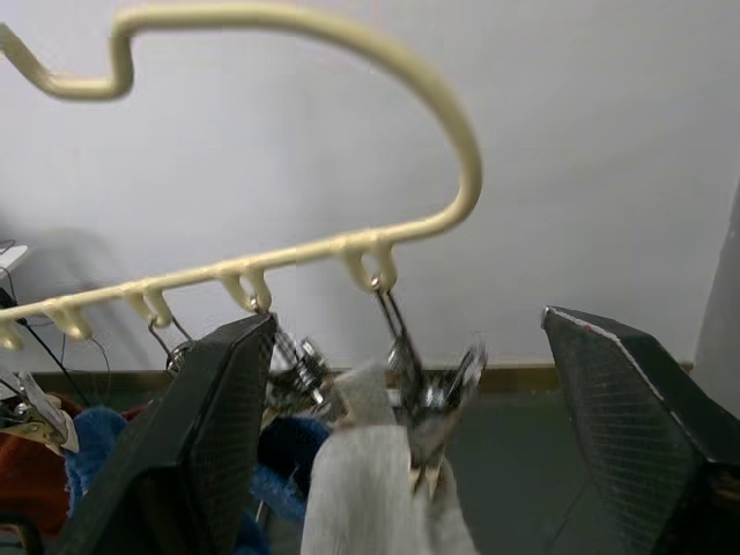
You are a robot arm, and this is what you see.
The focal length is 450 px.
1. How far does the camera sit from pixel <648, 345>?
Somewhere near 3.0 in.
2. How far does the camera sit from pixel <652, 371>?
Somewhere near 2.8 in.
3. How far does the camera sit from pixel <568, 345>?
Somewhere near 3.8 in.
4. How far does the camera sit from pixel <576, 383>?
Somewhere near 3.7 in.
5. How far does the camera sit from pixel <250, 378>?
Somewhere near 3.4 in.
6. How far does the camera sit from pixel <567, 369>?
Somewhere near 3.8 in.
